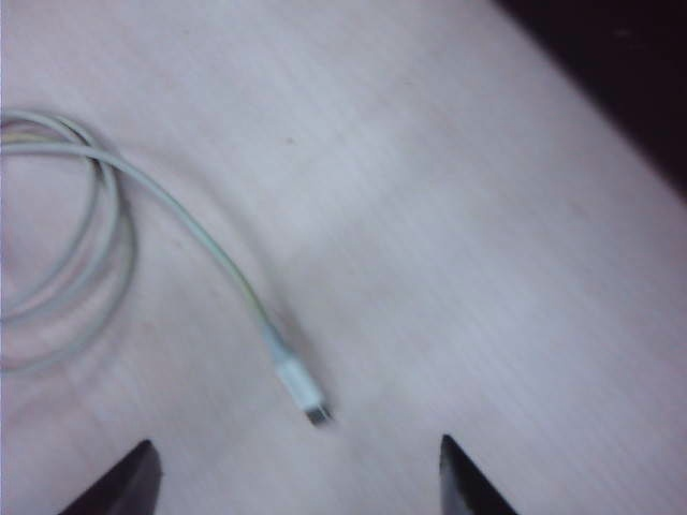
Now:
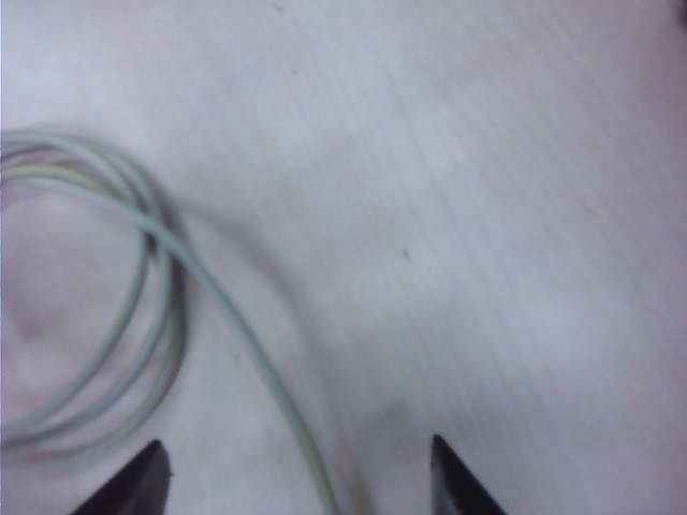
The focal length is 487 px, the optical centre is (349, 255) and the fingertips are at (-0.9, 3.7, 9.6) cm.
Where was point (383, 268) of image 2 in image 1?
[275, 153]
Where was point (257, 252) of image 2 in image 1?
[181, 164]
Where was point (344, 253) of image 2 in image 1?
[245, 150]
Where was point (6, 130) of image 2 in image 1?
out of view
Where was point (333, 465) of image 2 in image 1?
[266, 303]
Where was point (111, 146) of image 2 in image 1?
[56, 111]
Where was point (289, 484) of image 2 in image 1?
[236, 328]
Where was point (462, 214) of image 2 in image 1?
[323, 103]
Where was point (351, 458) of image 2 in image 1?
[278, 296]
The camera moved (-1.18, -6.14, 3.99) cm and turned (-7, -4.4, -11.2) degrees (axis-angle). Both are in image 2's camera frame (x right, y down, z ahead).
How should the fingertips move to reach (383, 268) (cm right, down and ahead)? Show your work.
Match in image 1: (275, 153)
Lens distortion: small
Without the rotation = (275, 153) rotated by (7, 4.4, 11.2) degrees = (338, 81)
Disparity in y = 81 − 268 = -187 px
Pixels from centre = 81 − 255 = -174 px
Depth = (focal length × move down − pixels from centre × move ahead) ÷ disparity = (487 × (-6.14) − (-174) × 3.99) ÷ (-187) = (-2990.18 − (-694.26)) ÷ (-187) = -2295.92 ÷ (-187) = 12.3 cm
Right of the camera = (x − centre x) × depth ÷ focal length = (383 − 349) × 12.3 ÷ 487 = 0.9 cm
Down from the camera = (y − centre y) × depth ÷ focal length = (268 − 255) × 12.3 ÷ 487 = 0.3 cm
From the fingertips = (right, down, depth) − fingertips = (0.9, 0.3, 12.3) − (-0.9, 3.7, 9.6) = (1.8, -3.4, 2.7) cm
Would the fingertips close on that exact spot? no
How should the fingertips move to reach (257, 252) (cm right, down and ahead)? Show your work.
Match in image 1: (181, 164)
Lens distortion: small
Without the rotation = (181, 164) rotated by (7, 4.4, 11.2) degrees = (243, 76)
Disparity in y = 76 − 252 = -176 px
Pixels from centre = 76 − 255 = -179 px
Depth = (focal length × move down − pixels from centre × move ahead) ÷ disparity = (487 × (-6.14) − (-179) × 3.99) ÷ (-176) = (-2990.18 − (-714.21)) ÷ (-176) = -2275.97 ÷ (-176) = 12.9 cm
Right of the camera = (x − centre x) × depth ÷ focal length = (257 − 349) × 12.9 ÷ 487 = -2.4 cm
Down from the camera = (y − centre y) × depth ÷ focal length = (252 − 255) × 12.9 ÷ 487 = -0.1 cm
From the fingertips = (right, down, depth) − fingertips = (-2.4, -0.1, 12.9) − (-0.9, 3.7, 9.6) = (-1.5, -3.8, 3.3) cm
Would the fingertips close on that exact spot? no
